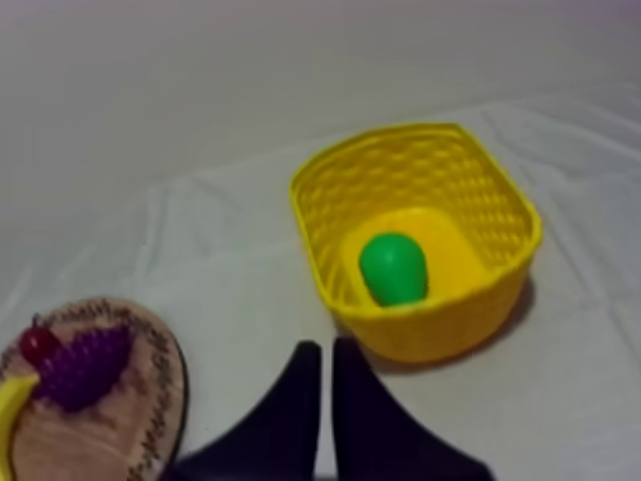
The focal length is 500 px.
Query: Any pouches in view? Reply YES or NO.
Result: NO.
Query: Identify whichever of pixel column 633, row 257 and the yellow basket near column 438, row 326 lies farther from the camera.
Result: Pixel column 633, row 257.
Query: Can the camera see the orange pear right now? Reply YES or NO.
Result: NO.
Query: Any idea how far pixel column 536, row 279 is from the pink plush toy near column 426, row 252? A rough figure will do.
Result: I can't answer that: there isn't a pink plush toy in the photo.
